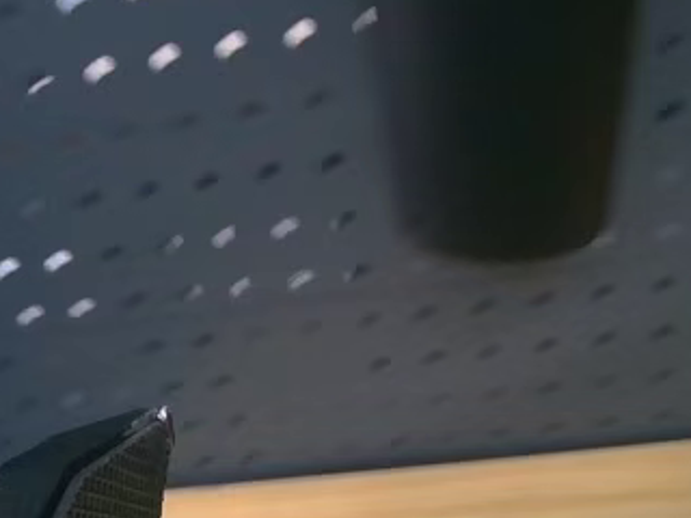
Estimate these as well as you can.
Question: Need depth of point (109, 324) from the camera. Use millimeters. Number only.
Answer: 355

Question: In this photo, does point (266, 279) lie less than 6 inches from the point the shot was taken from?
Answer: no

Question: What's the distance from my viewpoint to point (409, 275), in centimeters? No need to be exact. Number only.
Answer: 32

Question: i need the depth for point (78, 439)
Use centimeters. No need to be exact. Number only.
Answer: 9

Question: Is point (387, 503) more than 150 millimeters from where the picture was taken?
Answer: yes

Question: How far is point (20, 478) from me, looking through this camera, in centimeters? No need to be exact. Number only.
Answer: 8

